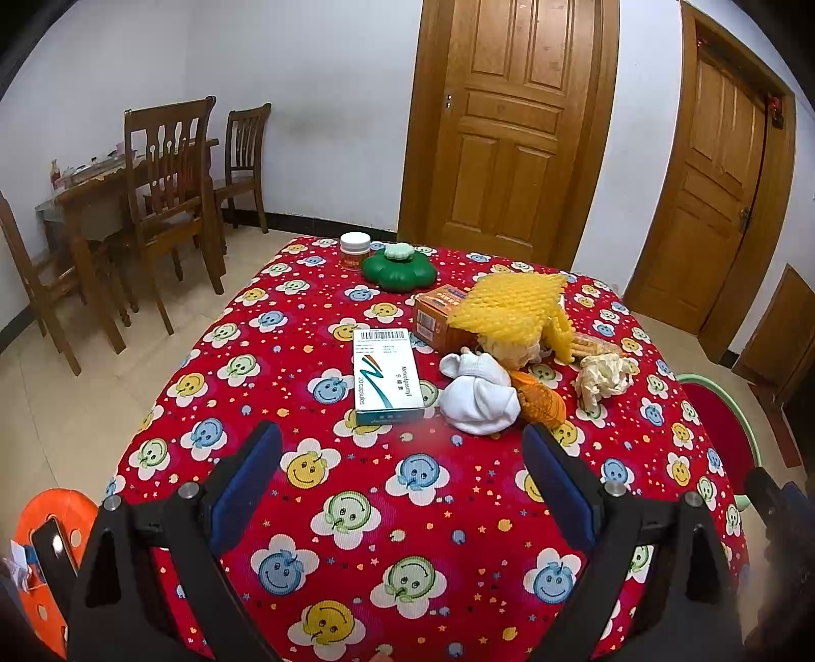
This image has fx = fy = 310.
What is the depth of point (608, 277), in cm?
139.7
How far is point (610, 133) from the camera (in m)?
0.985
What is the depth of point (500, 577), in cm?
13.6
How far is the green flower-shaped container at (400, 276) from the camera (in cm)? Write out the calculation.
True size ≈ 9.4 cm
Edge pixels: (362, 269), (436, 273)
Size in pixels = √((436 − 362)² + (273 − 269)²) = 74 px
Distance = focal length × true size / size in pixels = 310 × 9.4 / 74 = 39.4 cm
